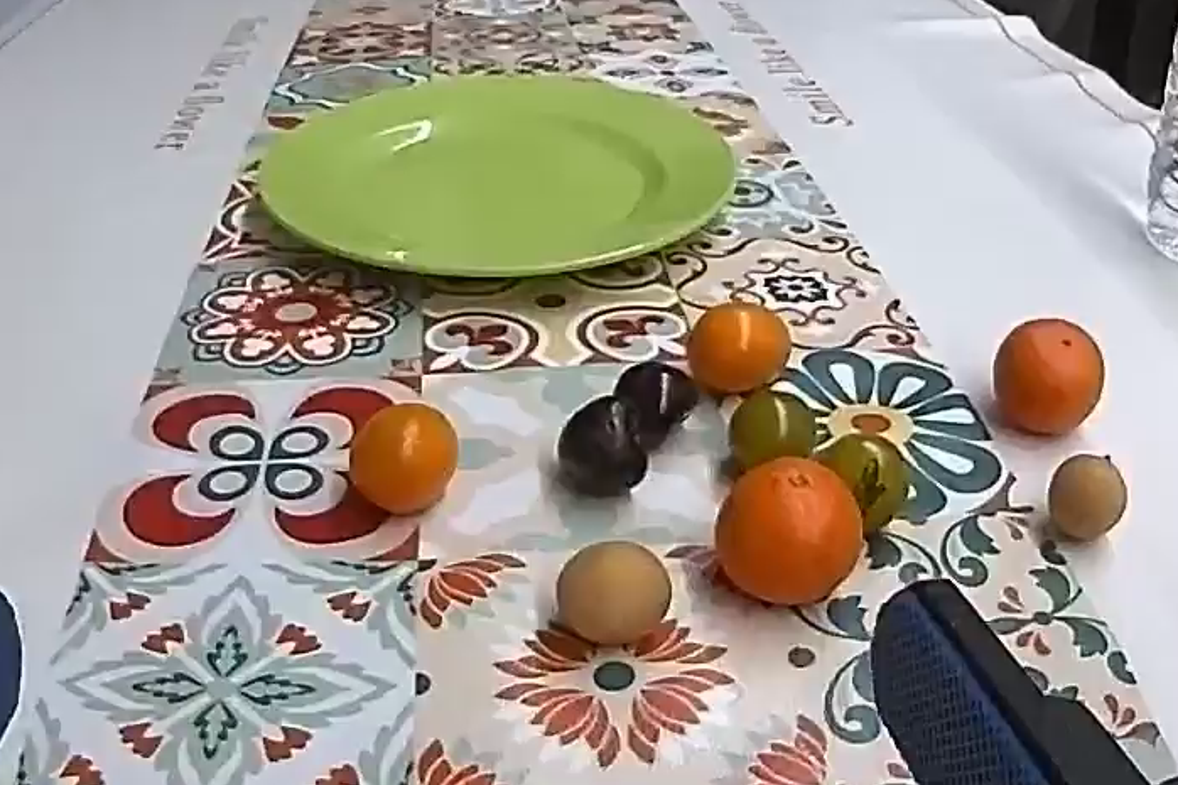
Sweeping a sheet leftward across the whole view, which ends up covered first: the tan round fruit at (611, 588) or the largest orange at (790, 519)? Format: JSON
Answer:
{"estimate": "the largest orange"}
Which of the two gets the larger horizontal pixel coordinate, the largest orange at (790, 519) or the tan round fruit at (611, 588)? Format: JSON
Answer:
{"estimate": "the largest orange"}
